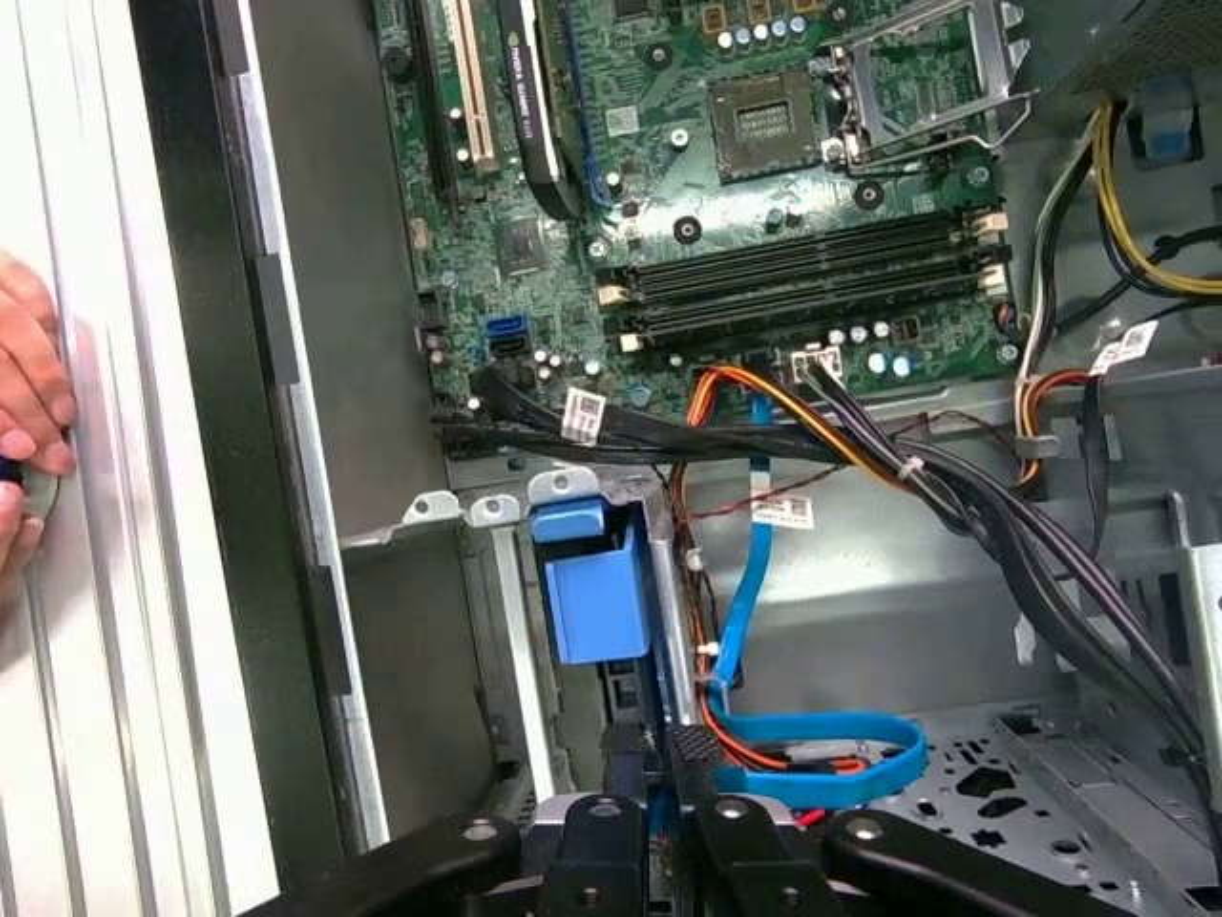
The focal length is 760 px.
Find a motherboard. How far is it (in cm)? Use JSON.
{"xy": [659, 190], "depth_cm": 32.3}
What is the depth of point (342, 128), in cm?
27.9
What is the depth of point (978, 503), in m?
0.250
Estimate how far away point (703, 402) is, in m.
0.285
